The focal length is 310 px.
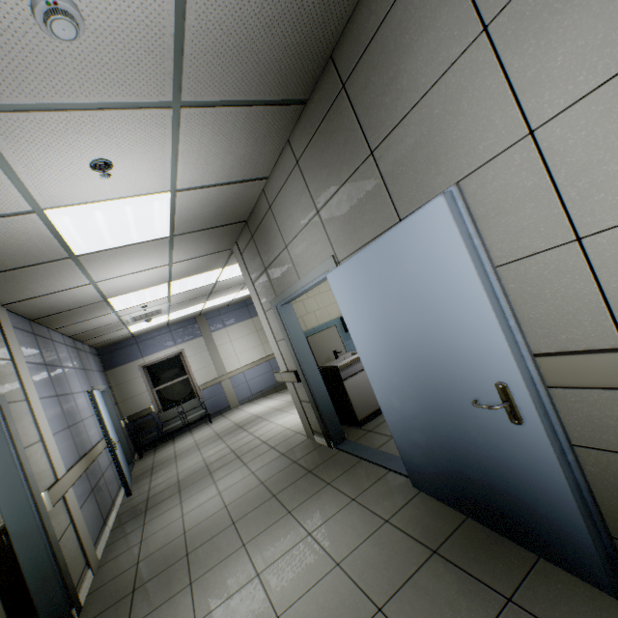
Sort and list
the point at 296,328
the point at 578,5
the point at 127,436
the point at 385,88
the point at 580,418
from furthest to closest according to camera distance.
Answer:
the point at 127,436 → the point at 296,328 → the point at 385,88 → the point at 580,418 → the point at 578,5

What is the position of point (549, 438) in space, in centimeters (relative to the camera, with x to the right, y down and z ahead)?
(111, 60, 143)

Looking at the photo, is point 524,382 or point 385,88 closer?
point 524,382

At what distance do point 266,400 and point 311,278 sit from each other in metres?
7.55

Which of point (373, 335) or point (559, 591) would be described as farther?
point (373, 335)

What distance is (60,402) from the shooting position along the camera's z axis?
454 centimetres

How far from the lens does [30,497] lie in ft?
9.37

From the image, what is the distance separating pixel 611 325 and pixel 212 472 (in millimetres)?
5471

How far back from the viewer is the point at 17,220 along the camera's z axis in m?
2.38

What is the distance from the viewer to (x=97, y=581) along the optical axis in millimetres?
3312

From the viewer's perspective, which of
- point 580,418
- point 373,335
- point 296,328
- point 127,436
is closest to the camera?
point 580,418

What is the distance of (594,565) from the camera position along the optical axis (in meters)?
1.44

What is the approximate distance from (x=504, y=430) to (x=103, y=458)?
21.4 feet

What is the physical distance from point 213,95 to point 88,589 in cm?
478

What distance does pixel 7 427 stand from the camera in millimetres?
2910

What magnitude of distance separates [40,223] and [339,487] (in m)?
3.66

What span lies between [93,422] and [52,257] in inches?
160

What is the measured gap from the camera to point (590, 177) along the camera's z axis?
3.90ft

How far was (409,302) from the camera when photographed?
1937 millimetres

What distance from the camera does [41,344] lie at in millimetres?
4664

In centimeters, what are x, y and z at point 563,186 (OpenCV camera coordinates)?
(104, -50, 126)

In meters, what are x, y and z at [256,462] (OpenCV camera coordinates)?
(-0.82, 2.39, 4.82)

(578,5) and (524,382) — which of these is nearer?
(578,5)
